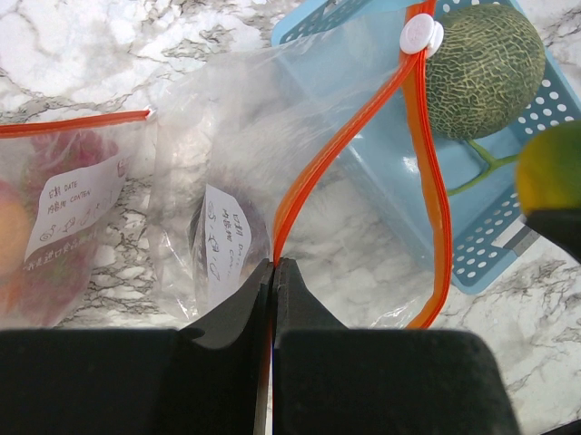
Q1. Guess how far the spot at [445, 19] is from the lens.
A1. Approx. 12.1 inches

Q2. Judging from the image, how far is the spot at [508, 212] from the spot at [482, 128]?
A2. Approx. 4.5 inches

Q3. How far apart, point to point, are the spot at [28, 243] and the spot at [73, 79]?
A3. Approx. 7.5 inches

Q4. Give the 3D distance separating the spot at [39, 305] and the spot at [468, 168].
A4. Approx. 17.2 inches

